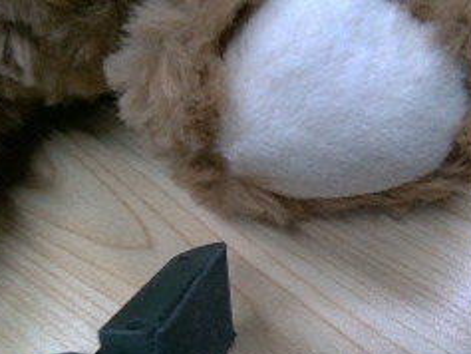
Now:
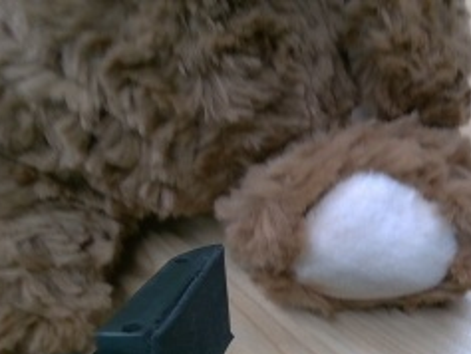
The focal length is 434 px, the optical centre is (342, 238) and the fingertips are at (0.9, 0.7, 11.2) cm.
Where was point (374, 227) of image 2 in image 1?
[333, 68]
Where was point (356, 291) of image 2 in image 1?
[317, 183]
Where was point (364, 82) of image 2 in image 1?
out of view
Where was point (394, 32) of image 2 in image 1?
out of view
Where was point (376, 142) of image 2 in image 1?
out of view
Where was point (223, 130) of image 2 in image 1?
out of view
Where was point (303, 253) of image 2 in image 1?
[225, 120]
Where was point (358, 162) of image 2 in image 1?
out of view
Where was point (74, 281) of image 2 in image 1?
out of view
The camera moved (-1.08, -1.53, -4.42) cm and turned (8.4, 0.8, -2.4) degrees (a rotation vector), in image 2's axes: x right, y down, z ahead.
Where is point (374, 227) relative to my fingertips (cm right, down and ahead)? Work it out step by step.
In image 1: (333, 68)
Lens distortion: small
With the camera's turn undone = (333, 68) rotated by (-8.4, -0.8, 2.4) degrees = (333, 137)
Parallax in y = 137 - 227 = -90 px
Pixels from centre = 137 - 238 = -101 px
Depth = (focal length * move down - pixels from centre * move ahead) / parallax = (434 * (-1.53) - (-101) * (-4.42)) / (-90) = (-664.02 - 446.42) / (-90) = -1110.44 / (-90) = 12.3 cm
Right of the camera = (x - centre x) * depth / focal length = (374 - 342) * 12.3 / 434 = 0.9 cm
Down from the camera = (y - centre y) * depth / focal length = (227 - 238) * 12.3 / 434 = -0.3 cm
Offset = (right, down, depth) - fingertips = (0.9, -0.3, 12.3) - (0.9, 0.7, 11.2) = (0.0, -1.0, 1.1) cm
Would closing now pinch that exact spot? maybe
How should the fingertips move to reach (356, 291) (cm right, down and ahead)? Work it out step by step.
In image 1: (317, 183)
Lens distortion: small
With the camera's turn undone = (317, 183) rotated by (-8.4, -0.8, 2.4) degrees = (312, 246)
Parallax in y = 246 - 291 = -45 px
Pixels from centre = 246 - 238 = 8 px
Depth = (focal length * move down - pixels from centre * move ahead) / parallax = (434 * (-1.53) - 8 * (-4.42)) / (-45) = (-664.02 - (-35.36)) / (-45) = -628.66 / (-45) = 14.0 cm
Right of the camera = (x - centre x) * depth / focal length = (356 - 342) * 14.0 / 434 = 0.5 cm
Down from the camera = (y - centre y) * depth / focal length = (291 - 238) * 14.0 / 434 = 1.7 cm
Offset = (right, down, depth) - fingertips = (0.5, 1.7, 14.0) - (0.9, 0.7, 11.2) = (-0.4, 1.0, 2.8) cm
Would closing now pinch that exact spot? no
